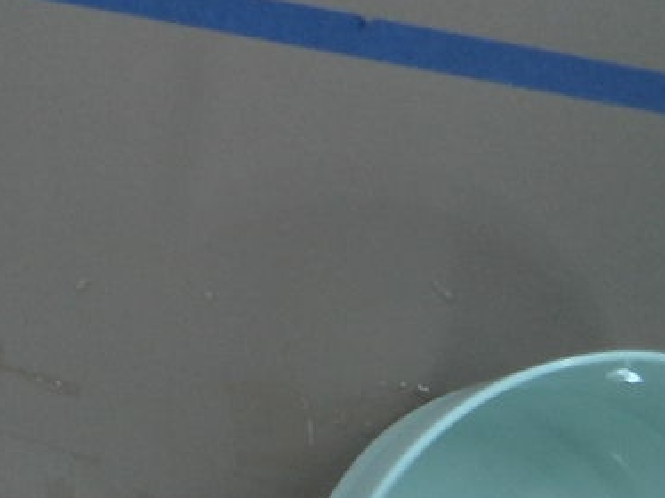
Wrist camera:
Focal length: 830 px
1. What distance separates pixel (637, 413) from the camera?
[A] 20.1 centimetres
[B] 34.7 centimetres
A
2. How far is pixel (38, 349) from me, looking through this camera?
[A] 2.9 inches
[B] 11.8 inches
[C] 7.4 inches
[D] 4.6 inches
C
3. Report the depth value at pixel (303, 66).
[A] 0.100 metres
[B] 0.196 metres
B
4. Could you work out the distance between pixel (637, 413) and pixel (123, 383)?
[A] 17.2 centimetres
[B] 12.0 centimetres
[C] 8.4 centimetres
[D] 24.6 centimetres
B
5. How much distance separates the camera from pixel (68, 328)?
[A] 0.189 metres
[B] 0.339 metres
A
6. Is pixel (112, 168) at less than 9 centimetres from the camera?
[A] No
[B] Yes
A
